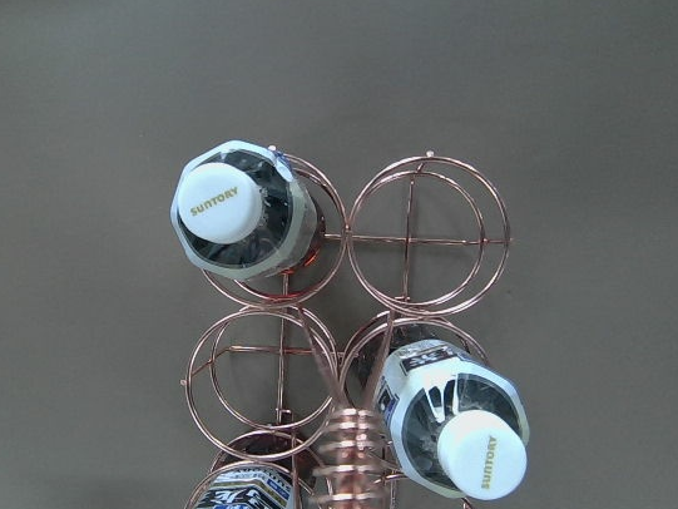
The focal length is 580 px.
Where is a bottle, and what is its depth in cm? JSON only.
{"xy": [248, 221], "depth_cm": 23.6}
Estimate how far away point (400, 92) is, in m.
0.421
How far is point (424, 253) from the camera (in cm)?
42.6
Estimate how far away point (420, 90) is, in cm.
42.0
